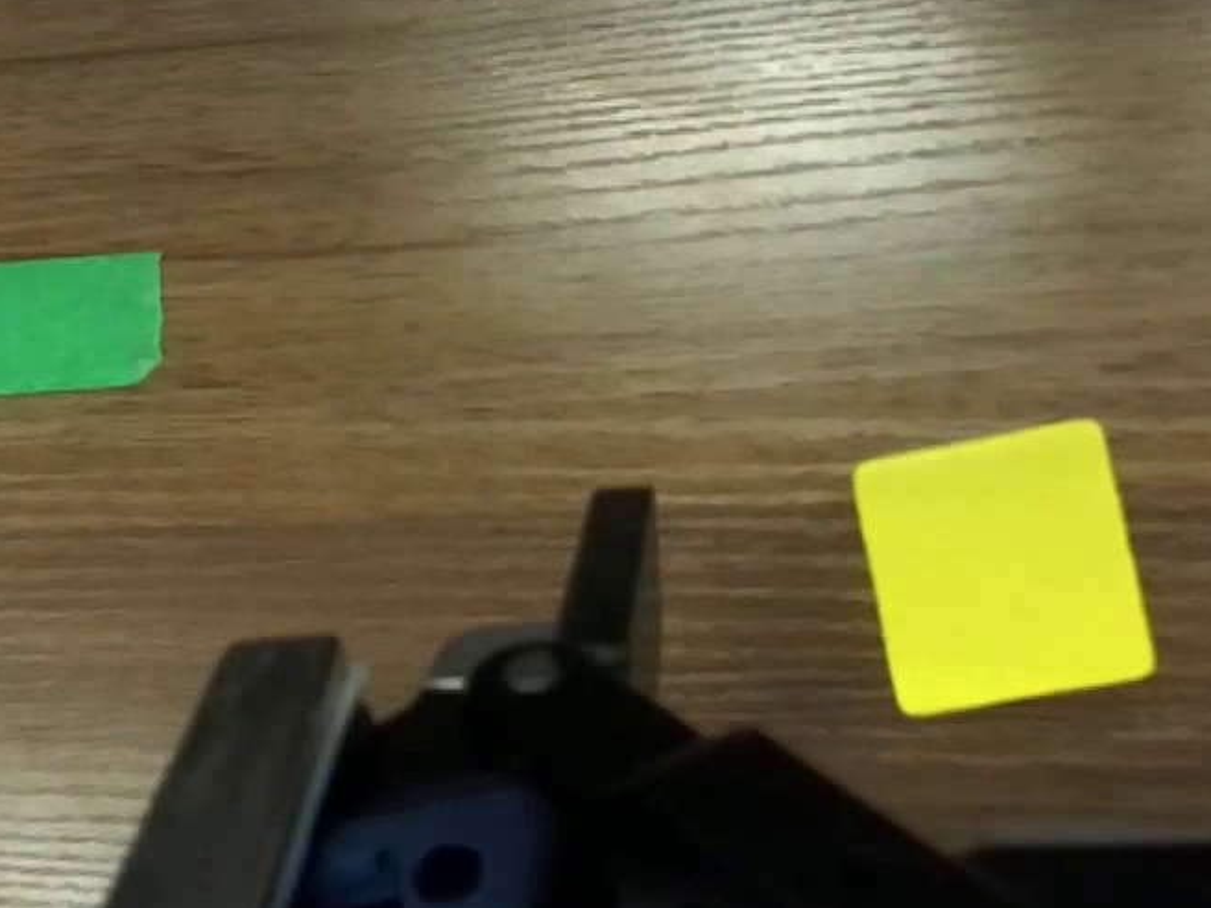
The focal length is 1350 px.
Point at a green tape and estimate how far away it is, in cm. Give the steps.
Pixel: (13, 327)
Opposite edges: (7, 263), (15, 394)
Span in pixels = sqrt((15 - 7)^2 + (394 - 263)^2) = 131 px
Physical span ≈ 2.4 cm
Depth = focal length * physical span / span in pixels = 1350 * 2.4 / 131 = 24.7 cm
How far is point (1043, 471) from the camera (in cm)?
18.6
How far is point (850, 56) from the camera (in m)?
0.230
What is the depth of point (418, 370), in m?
0.239
